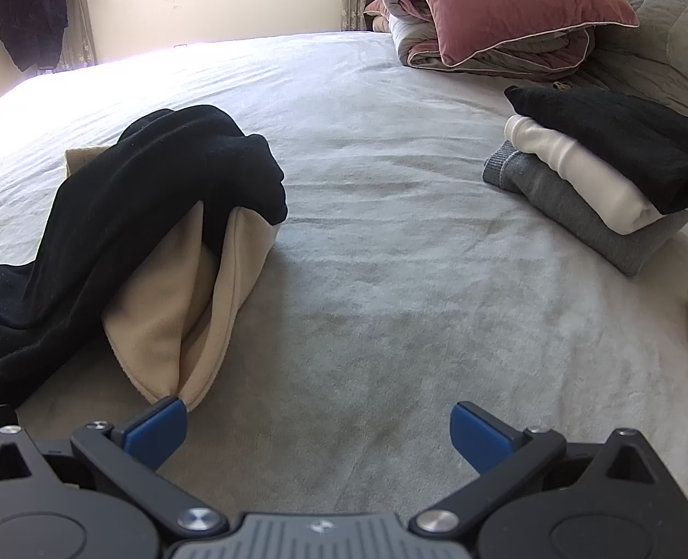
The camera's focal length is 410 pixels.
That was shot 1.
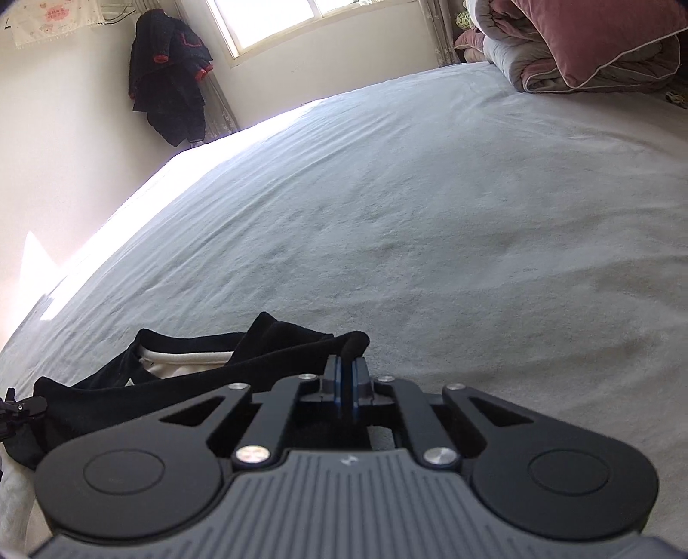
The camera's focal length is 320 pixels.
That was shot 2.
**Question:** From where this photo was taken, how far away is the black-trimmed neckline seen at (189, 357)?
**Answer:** ~0.228 m.

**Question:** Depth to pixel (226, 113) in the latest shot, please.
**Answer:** ~2.128 m.

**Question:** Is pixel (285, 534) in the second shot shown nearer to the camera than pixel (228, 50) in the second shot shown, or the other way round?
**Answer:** Pixel (285, 534) in the second shot shown.

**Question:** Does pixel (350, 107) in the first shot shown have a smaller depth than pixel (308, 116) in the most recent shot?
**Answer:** Yes.

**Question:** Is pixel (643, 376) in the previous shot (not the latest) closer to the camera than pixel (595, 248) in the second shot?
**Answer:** No.

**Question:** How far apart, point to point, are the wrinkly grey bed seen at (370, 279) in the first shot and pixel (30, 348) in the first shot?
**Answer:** ~0.227 m.

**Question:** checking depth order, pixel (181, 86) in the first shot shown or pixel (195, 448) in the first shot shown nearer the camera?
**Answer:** Pixel (195, 448) in the first shot shown.

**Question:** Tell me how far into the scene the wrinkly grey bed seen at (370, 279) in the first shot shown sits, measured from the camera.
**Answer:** ~0.284 m.

